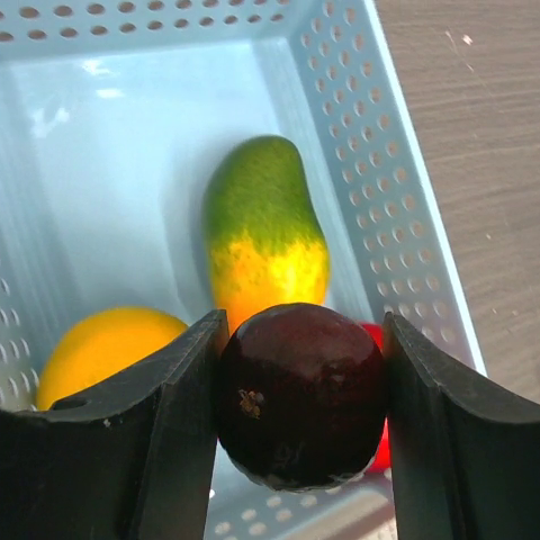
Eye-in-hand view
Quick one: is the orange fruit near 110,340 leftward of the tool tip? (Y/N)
Y
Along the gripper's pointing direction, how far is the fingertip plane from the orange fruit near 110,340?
1.5 cm
